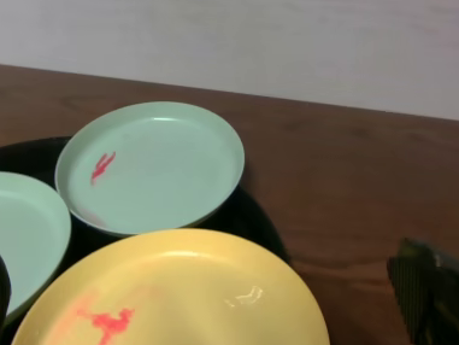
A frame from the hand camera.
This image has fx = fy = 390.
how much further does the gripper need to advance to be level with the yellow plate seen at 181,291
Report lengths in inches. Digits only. 5.2
